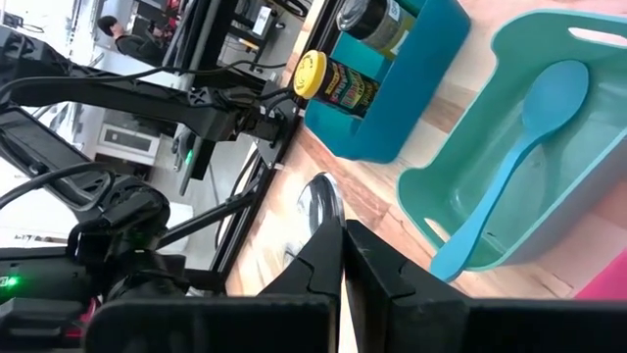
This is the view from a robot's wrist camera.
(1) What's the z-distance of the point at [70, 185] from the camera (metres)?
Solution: 0.300
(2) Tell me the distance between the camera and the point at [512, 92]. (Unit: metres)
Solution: 0.236
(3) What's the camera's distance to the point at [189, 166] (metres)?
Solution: 1.015
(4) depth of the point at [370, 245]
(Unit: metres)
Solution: 0.083
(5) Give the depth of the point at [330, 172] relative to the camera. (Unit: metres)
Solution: 0.449
